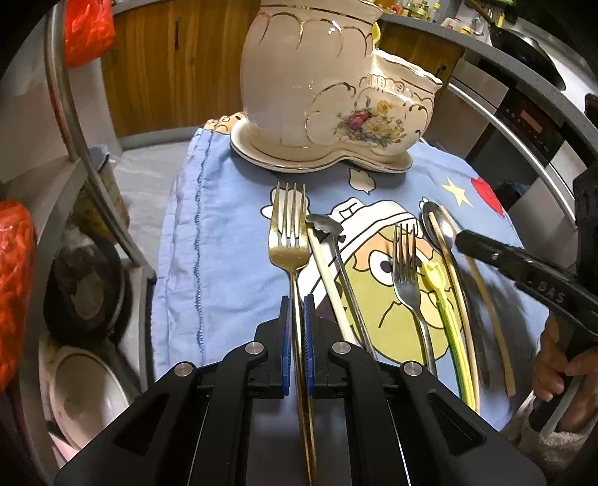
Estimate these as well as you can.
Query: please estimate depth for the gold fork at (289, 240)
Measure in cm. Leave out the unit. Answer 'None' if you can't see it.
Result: 14.7
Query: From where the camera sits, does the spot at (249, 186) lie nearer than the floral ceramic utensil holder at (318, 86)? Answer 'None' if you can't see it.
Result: No
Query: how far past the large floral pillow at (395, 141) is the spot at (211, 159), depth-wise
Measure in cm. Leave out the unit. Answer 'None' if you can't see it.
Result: None
